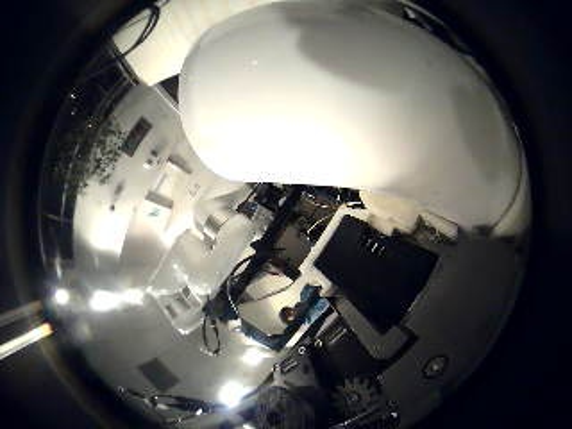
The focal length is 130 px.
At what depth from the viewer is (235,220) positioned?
271 millimetres

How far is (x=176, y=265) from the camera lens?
234 millimetres

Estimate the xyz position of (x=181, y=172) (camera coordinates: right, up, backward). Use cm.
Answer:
(-237.7, 89.7, -256.7)

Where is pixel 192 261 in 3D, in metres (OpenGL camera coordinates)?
(-0.194, -0.105, -0.239)

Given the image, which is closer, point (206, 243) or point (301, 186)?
point (206, 243)

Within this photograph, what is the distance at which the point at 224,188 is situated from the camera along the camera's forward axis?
0.292m

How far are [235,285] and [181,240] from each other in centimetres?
16.5

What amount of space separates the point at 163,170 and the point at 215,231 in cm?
321.2

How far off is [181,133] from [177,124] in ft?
0.711

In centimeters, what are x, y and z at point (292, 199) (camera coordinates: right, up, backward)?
(1.8, 3.3, -36.3)

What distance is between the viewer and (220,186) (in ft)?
0.957

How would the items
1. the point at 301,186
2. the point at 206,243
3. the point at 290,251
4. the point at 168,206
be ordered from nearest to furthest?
1. the point at 206,243
2. the point at 301,186
3. the point at 168,206
4. the point at 290,251

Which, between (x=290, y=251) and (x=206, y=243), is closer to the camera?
(x=206, y=243)

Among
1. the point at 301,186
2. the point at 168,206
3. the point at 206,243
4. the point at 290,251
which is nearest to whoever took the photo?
the point at 206,243

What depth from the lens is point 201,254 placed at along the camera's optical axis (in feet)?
0.832

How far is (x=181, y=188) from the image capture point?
2.716m

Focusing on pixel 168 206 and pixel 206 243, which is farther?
pixel 168 206

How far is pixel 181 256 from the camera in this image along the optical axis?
0.242m

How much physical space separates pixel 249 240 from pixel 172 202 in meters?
3.534

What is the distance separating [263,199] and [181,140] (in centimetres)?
304.0

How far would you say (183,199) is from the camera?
9.149 ft

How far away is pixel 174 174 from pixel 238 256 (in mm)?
3341

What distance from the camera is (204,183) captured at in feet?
10.387
